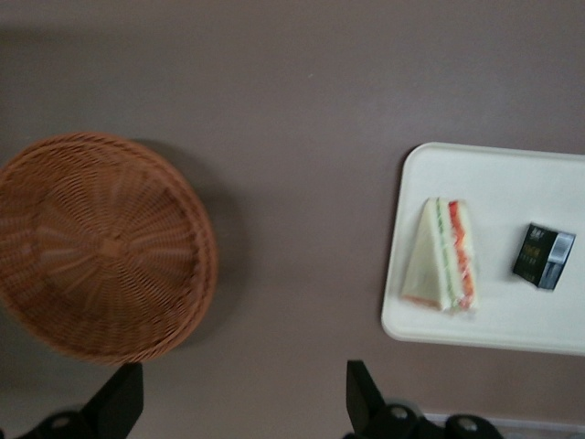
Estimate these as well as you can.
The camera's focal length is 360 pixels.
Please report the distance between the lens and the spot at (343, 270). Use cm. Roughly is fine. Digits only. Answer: 48
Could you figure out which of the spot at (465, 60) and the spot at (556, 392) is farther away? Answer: spot at (556, 392)
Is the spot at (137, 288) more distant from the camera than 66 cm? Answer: Nope.
